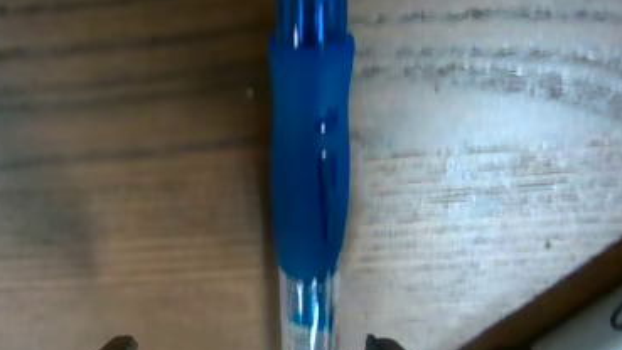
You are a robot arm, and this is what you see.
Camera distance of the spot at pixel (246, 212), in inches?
3.8
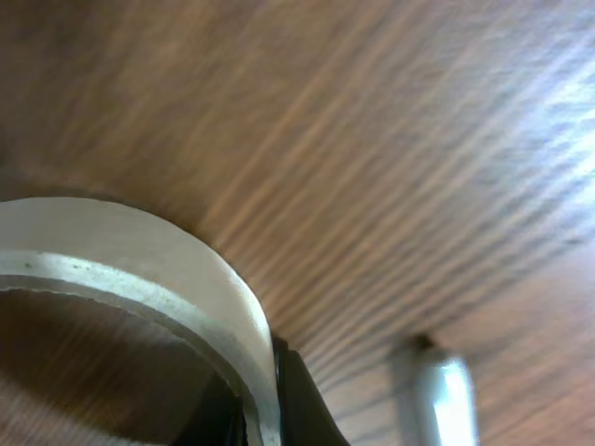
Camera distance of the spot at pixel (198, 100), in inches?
2.9
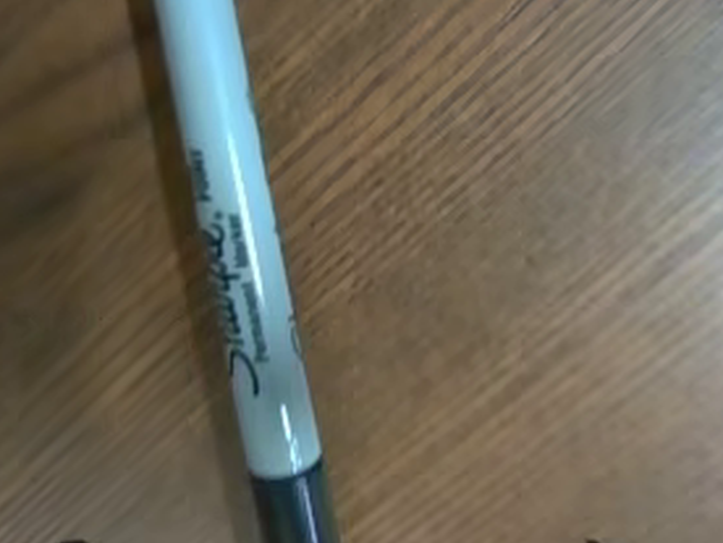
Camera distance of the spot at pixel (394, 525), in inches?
6.0
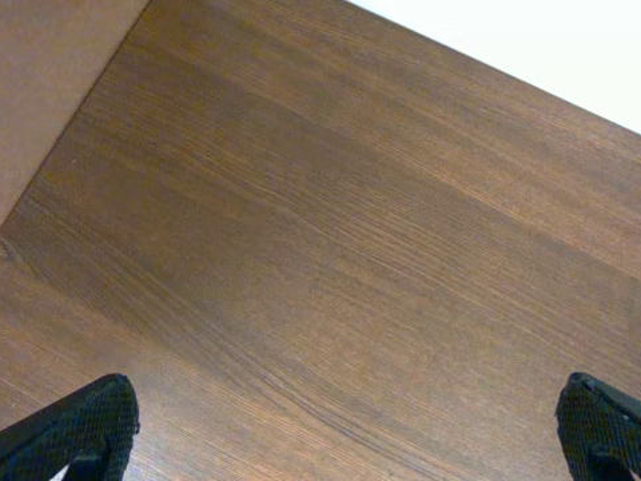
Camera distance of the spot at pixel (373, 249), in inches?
17.3
